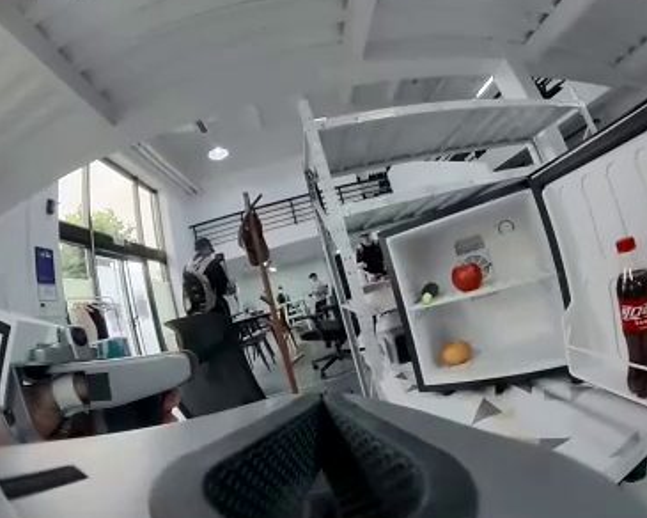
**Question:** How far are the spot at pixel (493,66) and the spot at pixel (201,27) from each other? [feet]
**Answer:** About 7.8ft

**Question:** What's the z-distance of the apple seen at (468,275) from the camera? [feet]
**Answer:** About 2.1ft

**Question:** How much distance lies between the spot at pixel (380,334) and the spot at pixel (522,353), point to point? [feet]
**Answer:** About 2.3ft

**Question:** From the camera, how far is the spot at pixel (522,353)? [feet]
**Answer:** About 2.0ft

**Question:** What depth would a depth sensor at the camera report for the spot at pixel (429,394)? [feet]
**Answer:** About 2.2ft

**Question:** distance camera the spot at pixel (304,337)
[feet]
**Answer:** About 8.5ft

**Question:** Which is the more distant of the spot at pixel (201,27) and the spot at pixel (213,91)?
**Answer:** The spot at pixel (213,91)

